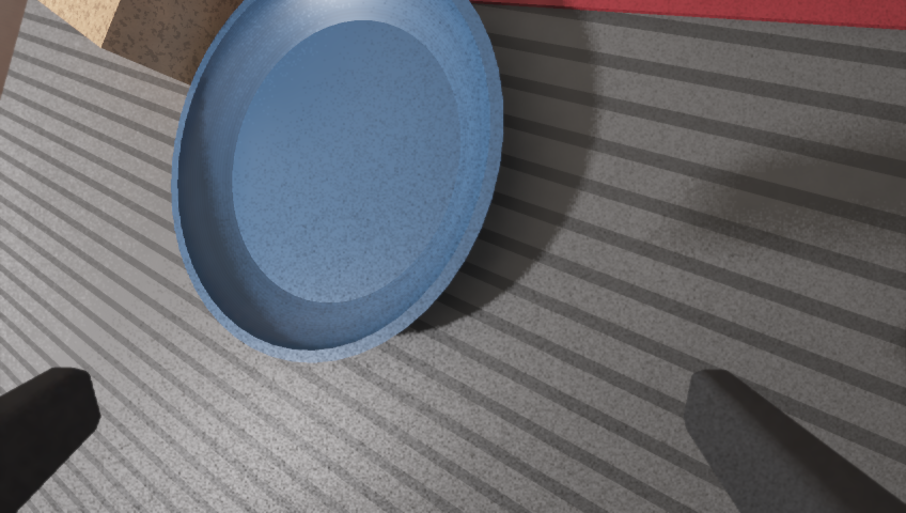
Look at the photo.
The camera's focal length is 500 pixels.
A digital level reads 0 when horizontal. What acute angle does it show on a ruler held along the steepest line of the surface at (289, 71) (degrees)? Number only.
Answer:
0
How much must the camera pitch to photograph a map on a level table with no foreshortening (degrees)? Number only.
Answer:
27
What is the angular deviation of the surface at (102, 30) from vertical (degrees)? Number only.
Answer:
88
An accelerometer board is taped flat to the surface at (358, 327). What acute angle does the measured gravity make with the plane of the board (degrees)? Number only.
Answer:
50
